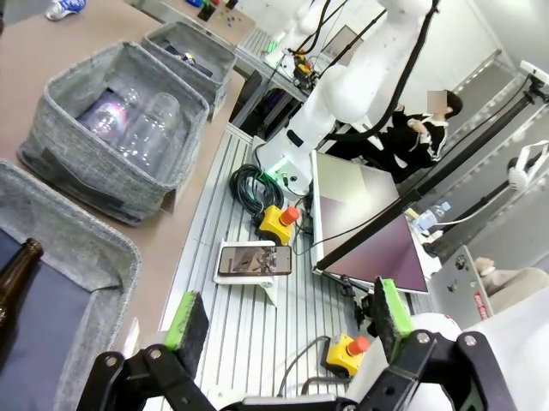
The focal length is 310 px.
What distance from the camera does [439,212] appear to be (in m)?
1.08

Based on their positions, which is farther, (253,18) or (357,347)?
(253,18)

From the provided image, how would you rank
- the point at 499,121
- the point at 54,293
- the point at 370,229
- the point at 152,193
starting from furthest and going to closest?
the point at 370,229 > the point at 499,121 > the point at 152,193 > the point at 54,293

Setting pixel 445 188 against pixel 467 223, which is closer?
pixel 467 223

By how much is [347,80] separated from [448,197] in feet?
8.37

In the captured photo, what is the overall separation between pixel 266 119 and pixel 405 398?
7.778ft

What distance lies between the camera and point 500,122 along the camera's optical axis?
1.330 ft

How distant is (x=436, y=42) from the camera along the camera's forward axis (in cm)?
272.5

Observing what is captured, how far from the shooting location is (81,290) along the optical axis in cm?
29.6

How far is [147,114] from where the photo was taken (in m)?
0.47

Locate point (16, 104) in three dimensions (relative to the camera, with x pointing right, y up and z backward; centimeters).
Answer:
(-40.8, 16.8, -34.7)

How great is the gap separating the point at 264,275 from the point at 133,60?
483 mm

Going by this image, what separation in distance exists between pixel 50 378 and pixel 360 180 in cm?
108.6

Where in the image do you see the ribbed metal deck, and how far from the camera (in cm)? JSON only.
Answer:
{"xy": [249, 342], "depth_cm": 56.0}

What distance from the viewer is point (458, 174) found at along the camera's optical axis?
2.70 meters

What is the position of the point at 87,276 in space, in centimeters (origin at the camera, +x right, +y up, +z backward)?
(-21.3, -7.5, -30.3)

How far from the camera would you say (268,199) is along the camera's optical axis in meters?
0.85

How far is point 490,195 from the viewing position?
1.15m
